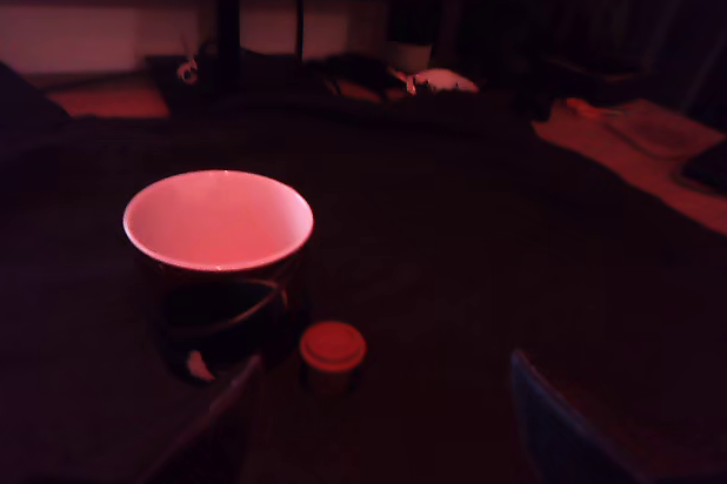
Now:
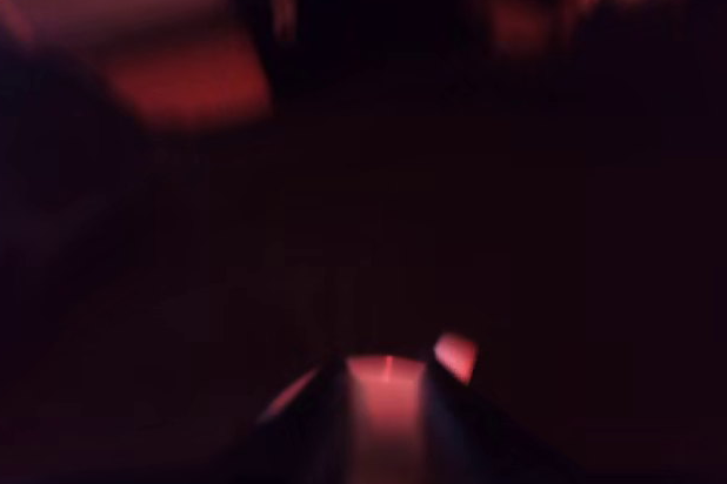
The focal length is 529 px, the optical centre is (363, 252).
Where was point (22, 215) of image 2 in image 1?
out of view
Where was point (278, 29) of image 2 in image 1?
[183, 73]
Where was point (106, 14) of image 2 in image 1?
[39, 53]
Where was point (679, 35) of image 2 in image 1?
[467, 99]
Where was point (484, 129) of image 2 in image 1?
[332, 135]
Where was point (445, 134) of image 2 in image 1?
[304, 135]
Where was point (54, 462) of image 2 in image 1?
out of view
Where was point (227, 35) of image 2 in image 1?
[141, 76]
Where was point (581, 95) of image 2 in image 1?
[400, 123]
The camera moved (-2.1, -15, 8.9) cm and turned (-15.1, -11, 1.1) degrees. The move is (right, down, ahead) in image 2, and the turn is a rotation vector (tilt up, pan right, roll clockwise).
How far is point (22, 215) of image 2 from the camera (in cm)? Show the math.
In image 1: out of view, so can't triangulate
Depth ≈ 29.7 cm
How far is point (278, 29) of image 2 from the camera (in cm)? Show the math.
In image 1: (183, 73)
Lens distortion: small
Without the rotation = (183, 73) rotated by (15.1, 11, -1.1) degrees = (270, -85)
Disparity in y = -85 − 29 = -114 px
Pixels from centre = -85 − 252 = -337 px
Depth = (focal length × move down − pixels from centre × move ahead) / disparity = (529 × (-15) − (-337) × 8.9) / (-114) = (-7935 − (-2999.3)) / (-114) = -4935.7 / (-114) = 43.3 cm
